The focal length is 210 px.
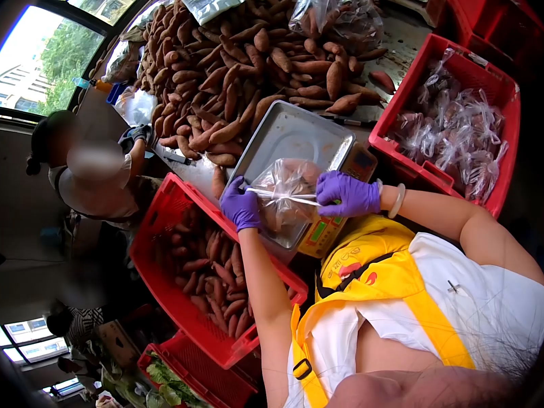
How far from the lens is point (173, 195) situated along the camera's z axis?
0.742m

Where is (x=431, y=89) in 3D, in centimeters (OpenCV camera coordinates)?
(59.6, -43.6, 52.7)

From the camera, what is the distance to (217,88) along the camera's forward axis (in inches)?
24.74

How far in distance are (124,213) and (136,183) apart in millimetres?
176

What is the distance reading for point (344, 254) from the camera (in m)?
0.405

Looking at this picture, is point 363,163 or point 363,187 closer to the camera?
point 363,187

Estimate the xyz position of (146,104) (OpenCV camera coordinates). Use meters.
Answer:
(-0.627, -0.487, 0.807)

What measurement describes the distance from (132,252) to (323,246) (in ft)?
2.440

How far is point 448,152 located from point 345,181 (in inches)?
15.18

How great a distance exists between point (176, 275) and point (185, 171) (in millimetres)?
445

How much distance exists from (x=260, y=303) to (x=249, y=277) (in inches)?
2.32

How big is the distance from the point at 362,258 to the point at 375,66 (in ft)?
2.093

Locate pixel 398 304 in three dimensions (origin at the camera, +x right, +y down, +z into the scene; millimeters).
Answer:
(132, 106, 172)

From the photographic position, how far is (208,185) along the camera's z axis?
724 millimetres

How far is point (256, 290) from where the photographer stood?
0.401 m

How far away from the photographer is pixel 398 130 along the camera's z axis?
518 millimetres

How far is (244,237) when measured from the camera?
0.457 m

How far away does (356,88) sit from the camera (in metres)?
0.526

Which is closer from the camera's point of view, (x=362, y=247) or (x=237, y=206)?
(x=362, y=247)

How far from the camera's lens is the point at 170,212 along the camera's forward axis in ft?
2.592
